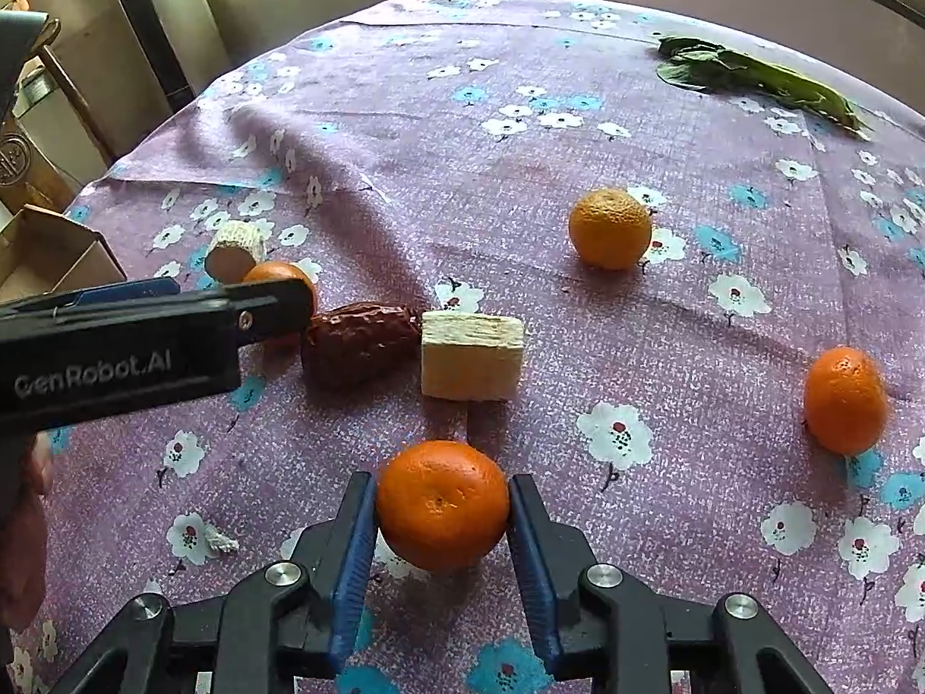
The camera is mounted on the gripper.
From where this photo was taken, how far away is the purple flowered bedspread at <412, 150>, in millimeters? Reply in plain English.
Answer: The purple flowered bedspread at <412, 150> is at a depth of 252 mm.
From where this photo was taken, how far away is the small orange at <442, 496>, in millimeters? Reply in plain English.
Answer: The small orange at <442, 496> is at a depth of 107 mm.
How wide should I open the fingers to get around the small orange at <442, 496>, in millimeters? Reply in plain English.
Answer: In reality, the small orange at <442, 496> is 32 mm wide.
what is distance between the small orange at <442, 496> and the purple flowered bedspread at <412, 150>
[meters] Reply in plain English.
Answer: The small orange at <442, 496> and the purple flowered bedspread at <412, 150> are 0.213 m apart.
